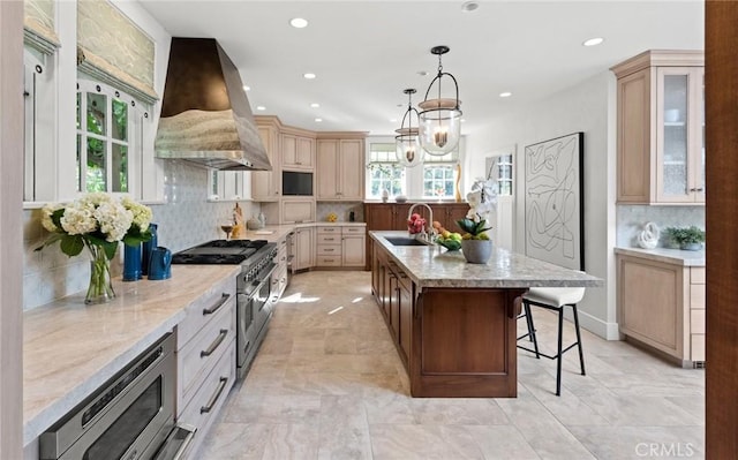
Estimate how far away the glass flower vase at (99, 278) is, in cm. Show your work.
Endpoints: (99, 245), (99, 303)
Actual span ≈ 25.0 cm
Span in the image = 303 − 245 = 58 px
Focal length ≈ 380 px
Distance = focal length × actual span ÷ span in the image = 380 × 25.0 ÷ 58 = 163.8 cm
